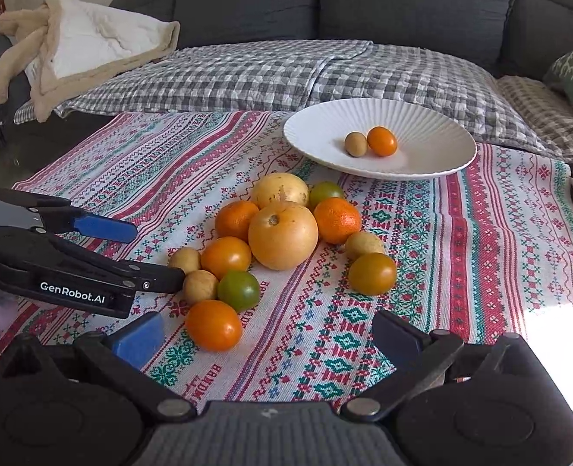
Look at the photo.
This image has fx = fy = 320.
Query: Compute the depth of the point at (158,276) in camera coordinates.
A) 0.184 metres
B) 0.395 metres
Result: A
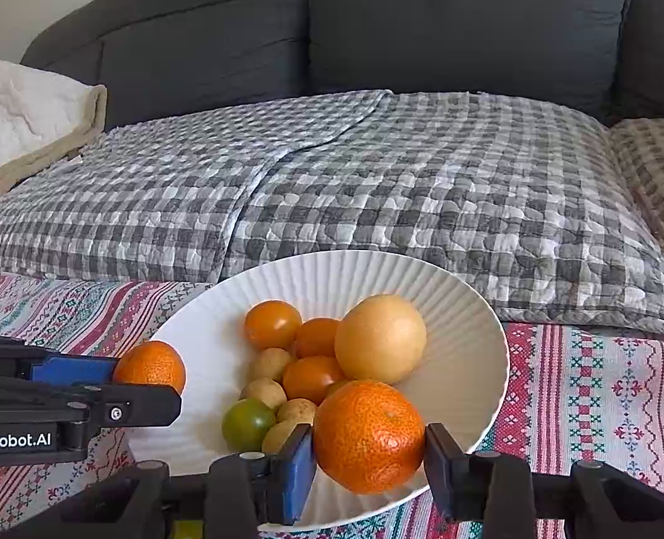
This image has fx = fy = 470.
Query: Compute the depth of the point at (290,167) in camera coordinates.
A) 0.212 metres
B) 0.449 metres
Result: B
